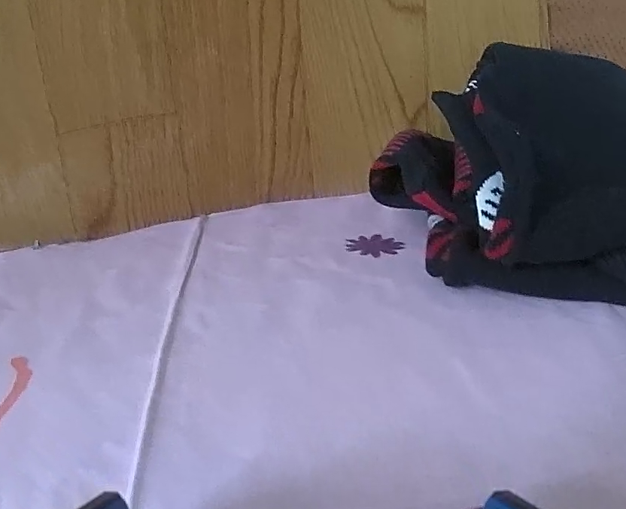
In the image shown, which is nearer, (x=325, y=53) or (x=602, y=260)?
(x=602, y=260)

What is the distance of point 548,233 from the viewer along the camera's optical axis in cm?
24.6

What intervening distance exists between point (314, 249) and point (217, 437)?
0.16 m

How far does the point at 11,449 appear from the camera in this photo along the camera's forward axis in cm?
19.7

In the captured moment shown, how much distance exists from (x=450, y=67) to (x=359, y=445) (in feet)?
0.96

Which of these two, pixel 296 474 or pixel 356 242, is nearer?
pixel 296 474

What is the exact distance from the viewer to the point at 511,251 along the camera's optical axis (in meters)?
0.25

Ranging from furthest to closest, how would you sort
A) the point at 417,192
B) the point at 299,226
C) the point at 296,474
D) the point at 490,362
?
the point at 299,226
the point at 417,192
the point at 490,362
the point at 296,474

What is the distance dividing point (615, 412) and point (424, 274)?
13.2 cm

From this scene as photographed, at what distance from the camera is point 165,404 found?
8.63 inches

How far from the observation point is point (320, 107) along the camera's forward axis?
1.274 ft

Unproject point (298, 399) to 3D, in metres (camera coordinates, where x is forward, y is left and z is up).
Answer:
(0.218, 0.006, -0.057)

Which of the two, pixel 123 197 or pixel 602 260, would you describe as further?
pixel 123 197

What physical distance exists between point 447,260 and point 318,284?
70 millimetres

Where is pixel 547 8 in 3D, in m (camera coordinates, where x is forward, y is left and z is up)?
(0.373, -0.173, 0.194)

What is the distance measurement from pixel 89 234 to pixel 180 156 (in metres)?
0.09

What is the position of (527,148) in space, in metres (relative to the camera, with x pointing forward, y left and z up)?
(0.251, -0.100, 0.053)

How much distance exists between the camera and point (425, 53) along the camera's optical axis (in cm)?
37.9

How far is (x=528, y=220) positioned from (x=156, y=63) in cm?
25.9

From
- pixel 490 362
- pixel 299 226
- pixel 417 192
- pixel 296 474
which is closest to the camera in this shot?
pixel 296 474

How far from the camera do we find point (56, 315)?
29.1cm

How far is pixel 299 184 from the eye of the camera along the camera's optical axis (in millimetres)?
410

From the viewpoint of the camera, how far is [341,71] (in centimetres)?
37.9
